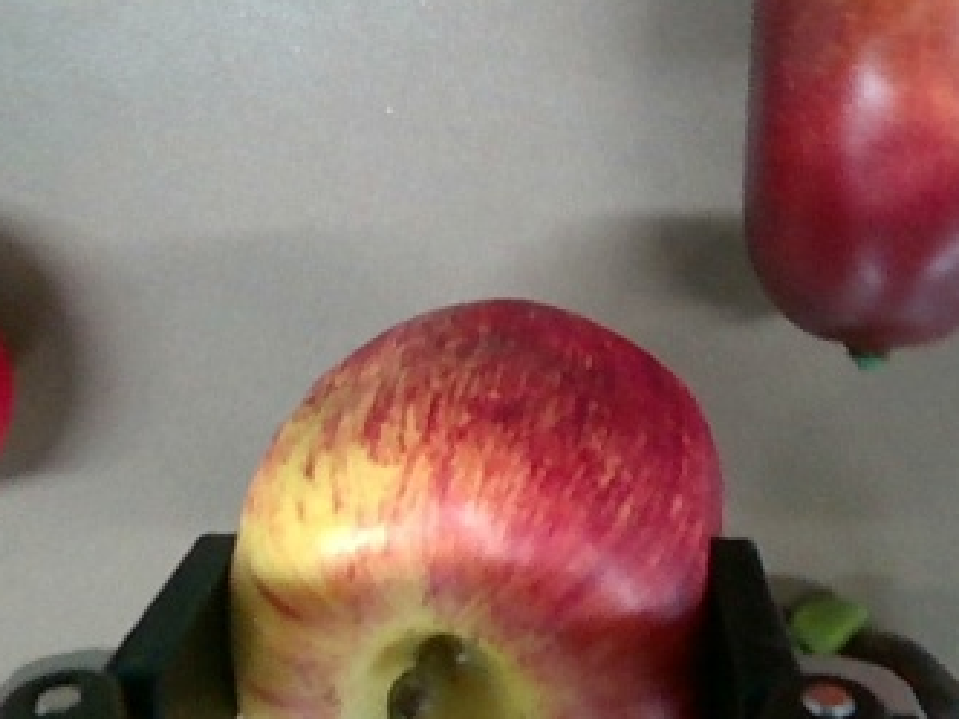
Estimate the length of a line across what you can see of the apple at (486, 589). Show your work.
Real size ≈ 5.8 cm
Edges: (232, 575), (699, 601)
Apparent size = sqrt((699 - 232)^2 + (601 - 575)^2) = 468 px
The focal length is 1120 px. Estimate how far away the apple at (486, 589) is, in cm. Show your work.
Depth = focal length * real size / apparent size = 1120 * 5.8 / 468 = 13.9 cm
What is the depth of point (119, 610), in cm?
28.5
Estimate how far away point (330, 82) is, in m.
0.253
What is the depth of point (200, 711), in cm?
13.8
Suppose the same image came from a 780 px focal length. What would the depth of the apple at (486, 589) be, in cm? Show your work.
Depth = focal length * real size / apparent size = 780 * 5.8 / 468 = 9.7 cm
